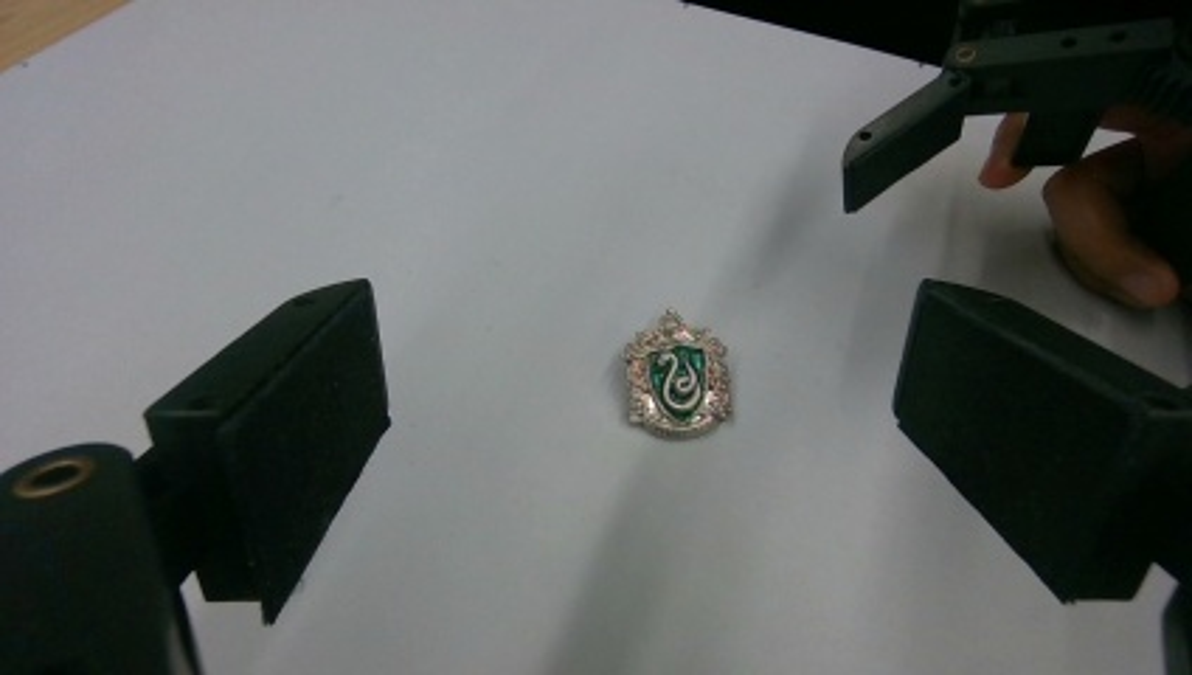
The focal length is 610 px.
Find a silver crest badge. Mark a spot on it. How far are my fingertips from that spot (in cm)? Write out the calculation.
Where the fingertips would meet: at (650, 348), depth ≈ 11.2 cm
Silver crest badge: at (676, 372), depth ≈ 19.0 cm
Forward = object depth − fingertip depth = 19.0 − 11.2 = 7.8 cm
Right of the fingertips ≈ 1.5 cm
Down from the fingertips ≈ 0.9 cm
Distance = √(forward² + right² + down²) = √(7.8² + 1.5² + 0.9²) = 8.0 cm
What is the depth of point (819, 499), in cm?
18.0
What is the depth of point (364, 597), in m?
0.160
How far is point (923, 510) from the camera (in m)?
0.179
